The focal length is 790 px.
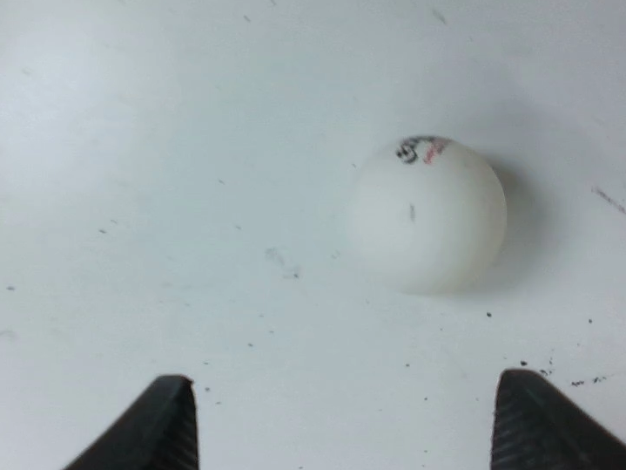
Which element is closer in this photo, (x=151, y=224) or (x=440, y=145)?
(x=440, y=145)

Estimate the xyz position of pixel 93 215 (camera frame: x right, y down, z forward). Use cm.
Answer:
(-6.0, -0.5, 21.6)

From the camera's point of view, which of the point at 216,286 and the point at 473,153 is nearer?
the point at 473,153

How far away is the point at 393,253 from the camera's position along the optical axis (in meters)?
0.181

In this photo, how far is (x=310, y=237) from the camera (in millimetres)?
211

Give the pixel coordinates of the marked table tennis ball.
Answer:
(430,218)

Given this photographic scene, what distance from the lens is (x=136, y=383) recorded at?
0.708 ft

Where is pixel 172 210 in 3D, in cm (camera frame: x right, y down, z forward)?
(-3.8, -0.7, 21.4)

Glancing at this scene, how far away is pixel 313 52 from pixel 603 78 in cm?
7.6

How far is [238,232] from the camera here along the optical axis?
212 millimetres

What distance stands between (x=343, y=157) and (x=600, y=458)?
132mm

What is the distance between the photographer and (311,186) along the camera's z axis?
211 millimetres

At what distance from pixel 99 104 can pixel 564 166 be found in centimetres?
12.5

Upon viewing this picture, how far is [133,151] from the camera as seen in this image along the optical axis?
0.704ft

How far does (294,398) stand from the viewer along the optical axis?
0.695ft

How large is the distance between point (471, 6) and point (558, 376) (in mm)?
99

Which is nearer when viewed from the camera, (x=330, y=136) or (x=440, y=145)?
(x=440, y=145)

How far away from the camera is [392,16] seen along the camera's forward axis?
0.683 feet
